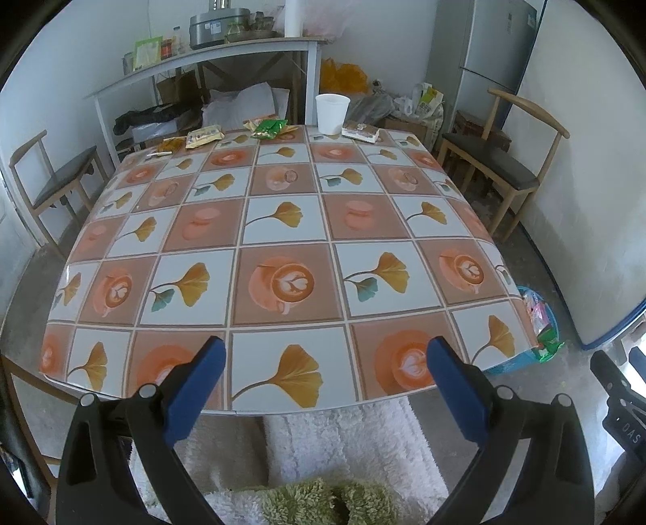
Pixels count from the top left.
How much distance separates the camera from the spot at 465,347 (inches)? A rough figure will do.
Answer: approx. 8 in
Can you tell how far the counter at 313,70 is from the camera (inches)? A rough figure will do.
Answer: approx. 28 in
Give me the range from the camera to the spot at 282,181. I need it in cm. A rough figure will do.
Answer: approx. 35 cm
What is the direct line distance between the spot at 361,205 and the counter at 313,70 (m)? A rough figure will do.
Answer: approx. 0.77 m
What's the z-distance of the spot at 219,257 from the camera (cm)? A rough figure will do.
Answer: approx. 25 cm
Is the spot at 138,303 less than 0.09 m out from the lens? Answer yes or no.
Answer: no
